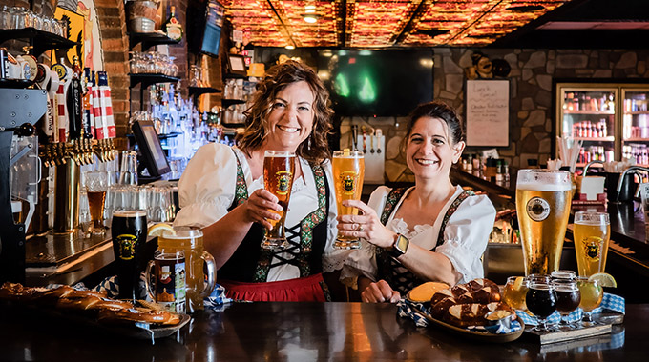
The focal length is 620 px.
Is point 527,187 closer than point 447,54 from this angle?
Yes

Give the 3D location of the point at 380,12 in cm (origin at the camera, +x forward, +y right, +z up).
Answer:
(702, 63, 190)

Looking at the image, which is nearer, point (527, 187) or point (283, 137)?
point (527, 187)

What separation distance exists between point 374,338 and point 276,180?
521 millimetres

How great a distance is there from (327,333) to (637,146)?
9241mm

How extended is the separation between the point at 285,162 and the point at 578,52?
899cm

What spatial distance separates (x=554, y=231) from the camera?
1.52 metres

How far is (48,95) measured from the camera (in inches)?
105

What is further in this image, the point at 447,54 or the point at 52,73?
the point at 447,54

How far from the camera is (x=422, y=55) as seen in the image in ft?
31.3

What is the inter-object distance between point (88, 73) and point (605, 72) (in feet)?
27.4

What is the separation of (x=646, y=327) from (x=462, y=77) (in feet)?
28.4

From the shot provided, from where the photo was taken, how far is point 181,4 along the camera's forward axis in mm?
5703

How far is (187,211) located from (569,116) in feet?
27.9

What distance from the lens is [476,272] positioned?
6.66 feet

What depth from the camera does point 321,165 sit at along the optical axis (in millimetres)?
2309

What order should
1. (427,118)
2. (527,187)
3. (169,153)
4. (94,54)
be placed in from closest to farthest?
(527,187)
(427,118)
(94,54)
(169,153)

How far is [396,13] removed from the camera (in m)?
7.11

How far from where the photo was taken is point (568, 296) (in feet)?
4.21

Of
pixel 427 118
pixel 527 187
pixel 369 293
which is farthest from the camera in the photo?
pixel 427 118

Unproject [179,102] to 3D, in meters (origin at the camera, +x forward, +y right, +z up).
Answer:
(5.18, -1.20, 0.66)

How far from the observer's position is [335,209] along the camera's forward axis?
227 centimetres

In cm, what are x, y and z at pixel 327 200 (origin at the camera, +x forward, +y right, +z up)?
(225, 1, -7)
